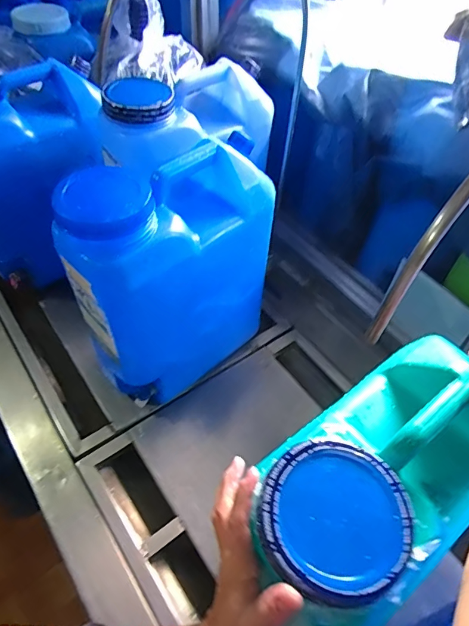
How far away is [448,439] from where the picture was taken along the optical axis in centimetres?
42.1

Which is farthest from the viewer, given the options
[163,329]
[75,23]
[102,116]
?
[75,23]

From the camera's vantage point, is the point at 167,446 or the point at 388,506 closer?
the point at 388,506

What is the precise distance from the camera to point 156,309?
613 mm

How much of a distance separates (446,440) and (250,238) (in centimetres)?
39.6

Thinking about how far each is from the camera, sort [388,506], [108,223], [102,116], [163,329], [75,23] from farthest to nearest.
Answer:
1. [75,23]
2. [102,116]
3. [163,329]
4. [108,223]
5. [388,506]

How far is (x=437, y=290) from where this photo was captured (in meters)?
0.847

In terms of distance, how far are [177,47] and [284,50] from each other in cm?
23.0

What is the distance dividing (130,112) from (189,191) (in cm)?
18.3

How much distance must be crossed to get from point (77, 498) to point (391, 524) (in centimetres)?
60.2

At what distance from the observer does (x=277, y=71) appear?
984 millimetres

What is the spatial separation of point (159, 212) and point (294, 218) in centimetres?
62.1

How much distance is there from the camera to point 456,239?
32.82 inches

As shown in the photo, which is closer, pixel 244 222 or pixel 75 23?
pixel 244 222

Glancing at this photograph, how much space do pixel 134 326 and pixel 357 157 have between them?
554mm

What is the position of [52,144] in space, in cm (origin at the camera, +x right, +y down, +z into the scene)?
(-35.4, -32.6, 84.8)

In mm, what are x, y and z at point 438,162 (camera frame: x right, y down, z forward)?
(339, -248, 738)

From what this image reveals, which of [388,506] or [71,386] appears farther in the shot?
[71,386]

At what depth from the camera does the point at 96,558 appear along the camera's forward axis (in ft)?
2.270

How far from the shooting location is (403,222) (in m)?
0.839

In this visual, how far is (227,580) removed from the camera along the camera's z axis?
353mm

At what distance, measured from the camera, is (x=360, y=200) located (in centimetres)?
91.7

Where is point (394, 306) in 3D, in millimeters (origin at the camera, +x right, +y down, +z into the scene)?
(104, -4, 286)
